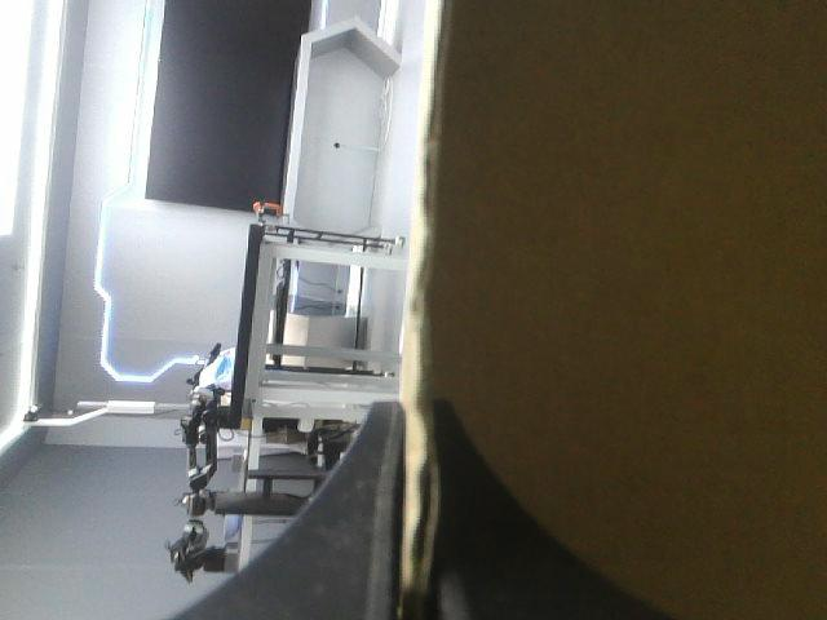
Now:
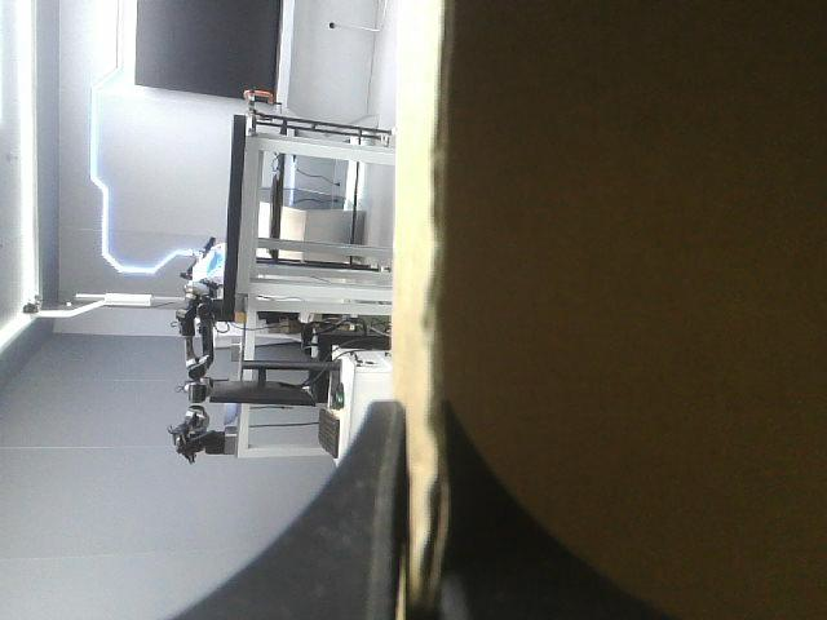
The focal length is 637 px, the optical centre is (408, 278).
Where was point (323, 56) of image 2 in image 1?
[328, 170]
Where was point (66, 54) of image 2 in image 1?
[81, 170]
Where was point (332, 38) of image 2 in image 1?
[337, 157]
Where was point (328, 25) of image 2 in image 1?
[333, 145]
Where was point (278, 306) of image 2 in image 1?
[281, 412]
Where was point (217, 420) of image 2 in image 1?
[217, 535]
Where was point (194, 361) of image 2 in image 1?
[196, 470]
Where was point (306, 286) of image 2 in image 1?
[310, 390]
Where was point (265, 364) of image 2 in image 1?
[270, 474]
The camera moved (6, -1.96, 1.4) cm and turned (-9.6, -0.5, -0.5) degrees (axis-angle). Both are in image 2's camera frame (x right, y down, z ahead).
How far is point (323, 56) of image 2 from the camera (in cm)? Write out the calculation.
Same point in image 1: (328, 170)
Lens distortion: small
Corrected for the turn = (328, 170) rotated by (9.6, 0.5, 0.5) degrees = (332, 55)
Shift in x = 332 − 323 = 9 px, too small to triangulate
Depth by eye ≈ 481.1 cm
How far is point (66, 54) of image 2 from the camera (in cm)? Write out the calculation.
Same point in image 1: (81, 170)
Lens distortion: small
Corrected for the turn = (81, 170) rotated by (9.6, 0.5, 0.5) degrees = (75, 54)
Shift in x = 75 − 66 = 9 px, too small to triangulate
Depth by eye ≈ 467.2 cm
